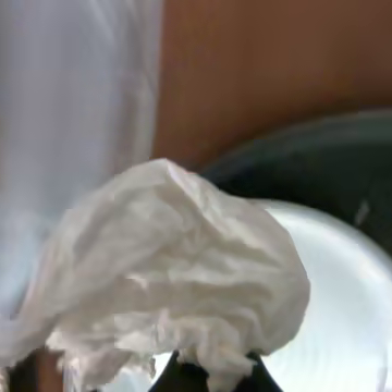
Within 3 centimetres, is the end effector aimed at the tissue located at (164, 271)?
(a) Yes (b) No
(a) Yes
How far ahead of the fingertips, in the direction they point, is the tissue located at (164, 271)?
11 millimetres
